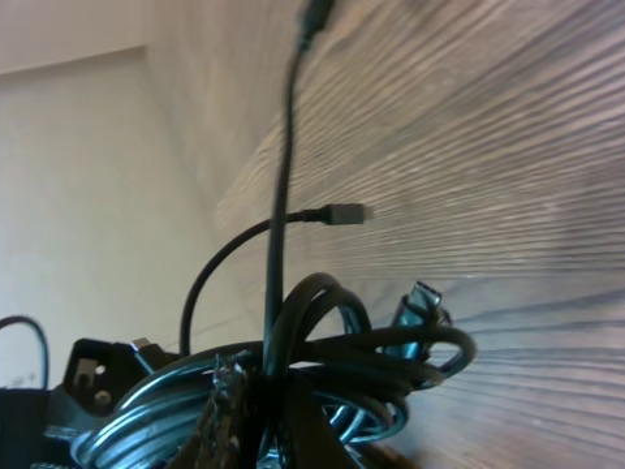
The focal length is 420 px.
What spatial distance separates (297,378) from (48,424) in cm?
16.1

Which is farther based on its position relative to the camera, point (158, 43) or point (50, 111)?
point (50, 111)

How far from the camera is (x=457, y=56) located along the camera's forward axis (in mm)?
188

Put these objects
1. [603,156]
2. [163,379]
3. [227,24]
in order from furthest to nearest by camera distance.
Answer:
[227,24] → [603,156] → [163,379]

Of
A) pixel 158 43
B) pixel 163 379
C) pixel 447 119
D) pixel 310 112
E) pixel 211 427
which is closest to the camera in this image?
pixel 211 427

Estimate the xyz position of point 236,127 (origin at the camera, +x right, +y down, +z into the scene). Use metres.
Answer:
(-0.093, -0.131, 0.507)

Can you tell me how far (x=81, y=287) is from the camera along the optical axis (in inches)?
32.81

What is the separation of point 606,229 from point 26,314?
37.27 inches

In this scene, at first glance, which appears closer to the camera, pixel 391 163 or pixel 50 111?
pixel 391 163

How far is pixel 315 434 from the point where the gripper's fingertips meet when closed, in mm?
33

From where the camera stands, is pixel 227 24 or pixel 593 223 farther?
pixel 227 24

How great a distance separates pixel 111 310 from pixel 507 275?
82.8cm

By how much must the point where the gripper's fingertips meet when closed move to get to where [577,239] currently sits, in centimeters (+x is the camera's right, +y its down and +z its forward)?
(11.0, -3.3, 7.7)

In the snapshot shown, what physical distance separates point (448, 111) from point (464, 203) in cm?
4.6

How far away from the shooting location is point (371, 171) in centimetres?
27.9

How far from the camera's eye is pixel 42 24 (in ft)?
2.21

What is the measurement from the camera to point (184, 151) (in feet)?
2.97

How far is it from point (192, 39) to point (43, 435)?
0.50m

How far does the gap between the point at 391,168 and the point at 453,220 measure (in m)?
0.05

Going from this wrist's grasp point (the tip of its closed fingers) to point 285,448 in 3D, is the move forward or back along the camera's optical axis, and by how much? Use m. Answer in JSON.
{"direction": "back", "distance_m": 0.031}

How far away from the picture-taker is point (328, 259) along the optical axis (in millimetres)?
402

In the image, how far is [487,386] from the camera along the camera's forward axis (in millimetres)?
258

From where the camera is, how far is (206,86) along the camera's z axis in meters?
0.56

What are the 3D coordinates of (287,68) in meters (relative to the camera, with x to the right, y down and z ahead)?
(-0.020, -0.130, 0.329)

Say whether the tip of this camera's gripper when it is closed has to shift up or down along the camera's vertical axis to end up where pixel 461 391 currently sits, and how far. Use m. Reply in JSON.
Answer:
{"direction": "down", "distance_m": 0.068}

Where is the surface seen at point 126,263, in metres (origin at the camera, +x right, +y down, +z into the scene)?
(-0.393, 0.062, 0.864)

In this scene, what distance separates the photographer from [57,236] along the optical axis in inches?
32.63
